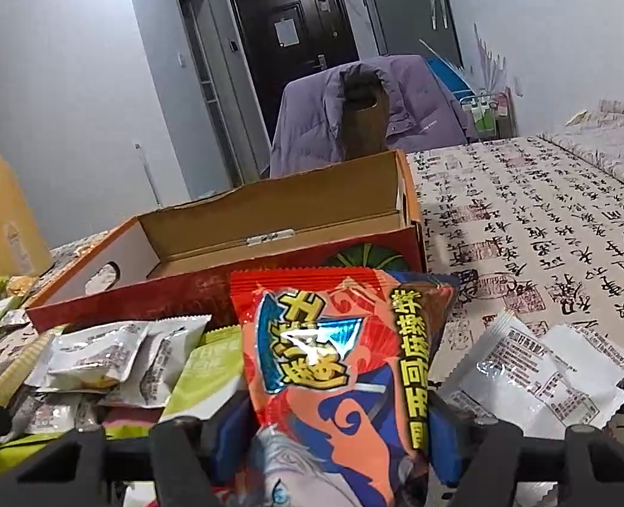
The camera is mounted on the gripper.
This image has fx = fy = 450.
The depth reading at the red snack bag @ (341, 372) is 13 cm.
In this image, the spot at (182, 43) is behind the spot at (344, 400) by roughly 307 cm.
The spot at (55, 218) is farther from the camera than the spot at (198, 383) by 288 cm.
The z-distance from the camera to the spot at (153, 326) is 27 cm.
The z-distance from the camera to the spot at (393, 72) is 119 cm.
